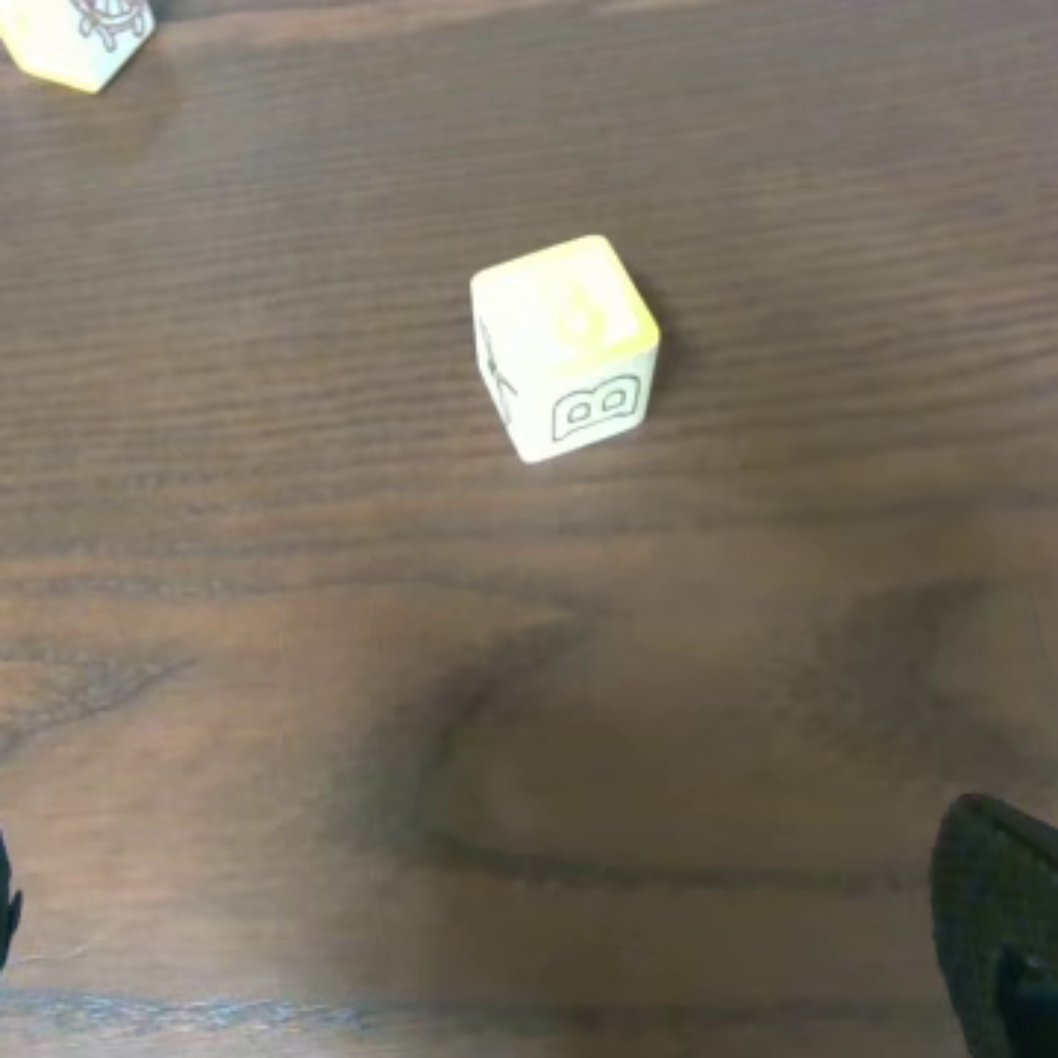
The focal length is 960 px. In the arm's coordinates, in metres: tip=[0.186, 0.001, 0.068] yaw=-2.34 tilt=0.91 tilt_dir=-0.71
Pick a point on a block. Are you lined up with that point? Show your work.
Block: pixel (559, 310)
Spot straight below the gripper: (494, 937)
Error right in the image ≈ 0.017 m
Error up in the image ≈ 0.111 m
Image right, in the arm's axes = (cos(yaw), sin(yaw)) = (cos(-2.34), sin(-2.34)) = (-0.696, -0.718)
Image up, in the arm's axes = (-sin(yaw), cos(yaw)) = (0.718, -0.696)
Move = error right × image right + error up × image up = 0.017 × (-0.696, -0.718) + 0.111 × (0.718, -0.696) = (0.068, -0.089) m
Goal = tip + move = (0.186, 0.001) + (0.068, -0.089) = (0.254, -0.088) m
Distance to move = √(0.068² + (-0.089)²) = 0.112 m
Lined up (within 0.02 m)? 0.112 ≥ 0.02, so no
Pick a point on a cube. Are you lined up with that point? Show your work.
Cube: pixel (83, 42)
Spot straight below the gripper: (494, 937)
Error right in the image ≈ -0.108 m
Error up in the image ≈ 0.224 m
Image right, in the arm's axes = (cos(yaw), sin(yaw)) = (cos(-2.34), sin(-2.34)) = (-0.696, -0.718)
Image up, in the arm's axes = (-sin(yaw), cos(yaw)) = (0.718, -0.696)
Move = error right × image right + error up × image up = -0.108 × (-0.696, -0.718) + 0.224 × (0.718, -0.696) = (0.236, -0.078) m
Goal = tip + move = (0.186, 0.001) + (0.236, -0.078) = (0.422, -0.077) m
Distance to move = √(0.236² + (-0.078)²) = 0.249 m
Lined up (within 0.02 m)? 0.249 ≥ 0.02, so no
